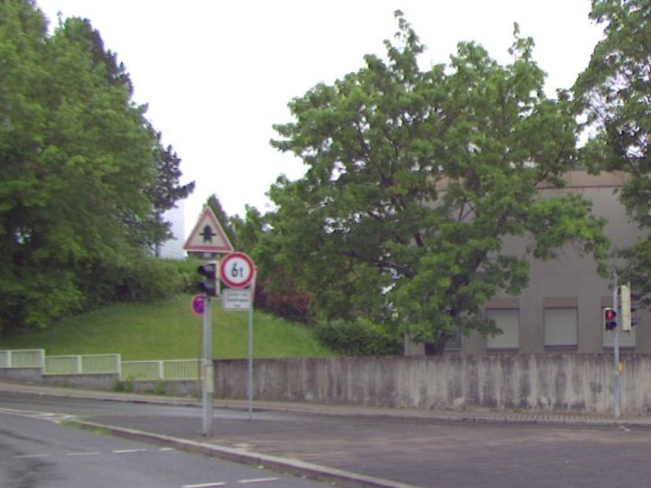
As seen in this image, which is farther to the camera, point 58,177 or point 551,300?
point 58,177

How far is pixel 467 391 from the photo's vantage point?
2520 cm

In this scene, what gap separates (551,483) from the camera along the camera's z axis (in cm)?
932

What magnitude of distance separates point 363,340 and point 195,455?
38693 millimetres

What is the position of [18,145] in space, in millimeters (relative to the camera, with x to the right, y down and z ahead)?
(-13091, -3968, 42705)

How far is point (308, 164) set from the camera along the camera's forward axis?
2810 cm

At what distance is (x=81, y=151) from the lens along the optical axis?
39.4 m

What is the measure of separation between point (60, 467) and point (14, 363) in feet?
78.0

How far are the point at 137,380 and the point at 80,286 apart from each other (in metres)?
21.1

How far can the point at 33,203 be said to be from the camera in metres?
41.3

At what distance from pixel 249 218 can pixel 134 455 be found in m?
16.2

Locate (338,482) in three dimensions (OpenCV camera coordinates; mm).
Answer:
(162, 2733, 10600)

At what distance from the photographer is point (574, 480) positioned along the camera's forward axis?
31.6ft

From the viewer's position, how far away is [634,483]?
30.7 feet

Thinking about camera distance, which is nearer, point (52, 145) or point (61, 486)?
point (61, 486)

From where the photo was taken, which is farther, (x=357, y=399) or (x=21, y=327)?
(x=21, y=327)

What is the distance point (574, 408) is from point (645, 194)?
7535 millimetres

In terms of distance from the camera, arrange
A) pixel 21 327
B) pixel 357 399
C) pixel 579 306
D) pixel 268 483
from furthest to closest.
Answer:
pixel 21 327
pixel 579 306
pixel 357 399
pixel 268 483

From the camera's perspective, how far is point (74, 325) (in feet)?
154

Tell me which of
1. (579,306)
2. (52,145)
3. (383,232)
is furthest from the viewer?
(52,145)

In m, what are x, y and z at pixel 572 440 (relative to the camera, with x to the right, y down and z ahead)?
(4.06, 3.09, 14.15)

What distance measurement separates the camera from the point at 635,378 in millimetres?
24006

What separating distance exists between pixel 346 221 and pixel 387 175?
6.06ft
